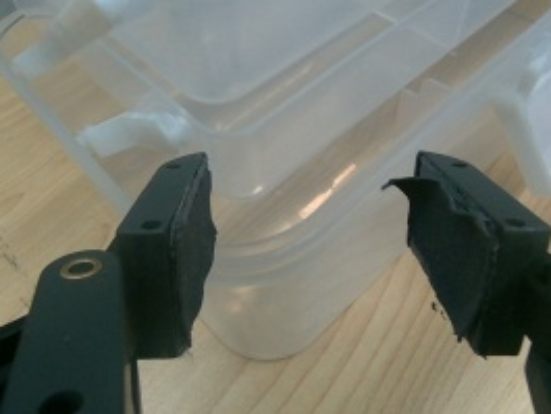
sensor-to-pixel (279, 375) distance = 196 mm
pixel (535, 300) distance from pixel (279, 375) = 138 mm
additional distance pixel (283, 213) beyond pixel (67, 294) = 178 mm
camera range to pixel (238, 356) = 201 mm
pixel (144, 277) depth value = 80 mm
